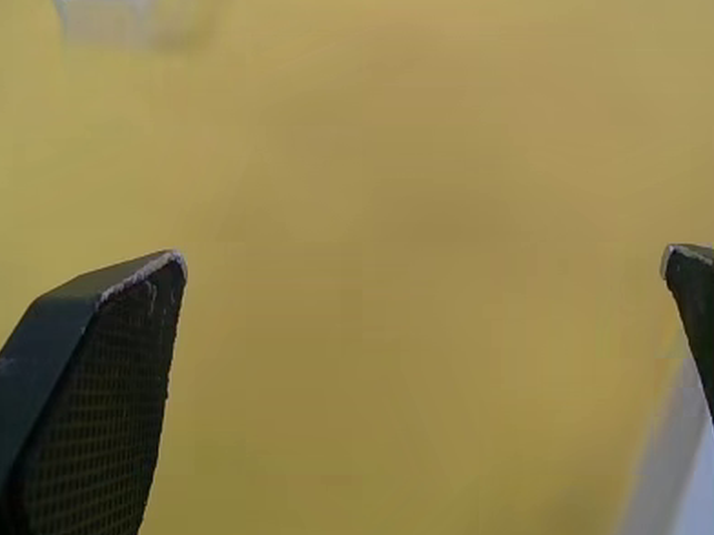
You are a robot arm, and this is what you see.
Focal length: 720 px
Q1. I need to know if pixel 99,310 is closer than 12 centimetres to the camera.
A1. yes

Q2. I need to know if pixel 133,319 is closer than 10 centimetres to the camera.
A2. yes

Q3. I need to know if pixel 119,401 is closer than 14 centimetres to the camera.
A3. yes

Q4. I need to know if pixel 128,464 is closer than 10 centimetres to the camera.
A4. yes

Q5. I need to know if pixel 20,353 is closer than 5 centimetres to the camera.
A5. no

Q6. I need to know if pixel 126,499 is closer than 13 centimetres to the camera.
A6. yes

